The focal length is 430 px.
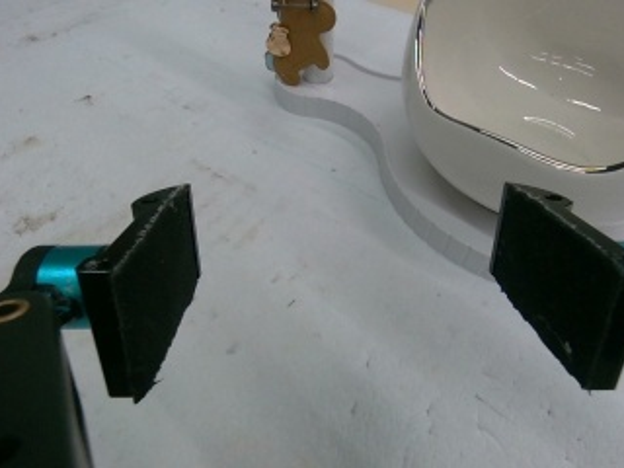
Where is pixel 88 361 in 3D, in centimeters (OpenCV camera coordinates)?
(-9.1, 5.2, 17.2)

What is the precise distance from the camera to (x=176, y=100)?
28.7 centimetres

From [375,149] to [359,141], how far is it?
15mm

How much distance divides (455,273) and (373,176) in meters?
0.073

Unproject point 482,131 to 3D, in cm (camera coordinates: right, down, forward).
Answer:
(6.1, -3.7, 15.1)

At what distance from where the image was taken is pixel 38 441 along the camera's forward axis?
46 mm

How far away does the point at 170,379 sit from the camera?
168mm

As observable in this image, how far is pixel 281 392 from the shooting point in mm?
164

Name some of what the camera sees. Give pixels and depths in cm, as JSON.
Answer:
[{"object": "small brown figurine", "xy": [297, 43], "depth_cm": 25.5}]

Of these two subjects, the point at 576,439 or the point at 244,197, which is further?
the point at 244,197

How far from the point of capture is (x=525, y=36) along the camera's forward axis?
22.1 cm

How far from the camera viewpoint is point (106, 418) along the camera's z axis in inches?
6.25

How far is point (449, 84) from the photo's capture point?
0.706 ft

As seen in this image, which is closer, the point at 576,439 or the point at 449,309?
the point at 576,439

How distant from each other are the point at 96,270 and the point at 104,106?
25.6cm

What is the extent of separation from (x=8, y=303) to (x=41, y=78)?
1.030ft

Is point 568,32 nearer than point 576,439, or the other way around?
point 576,439

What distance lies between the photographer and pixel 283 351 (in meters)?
0.175
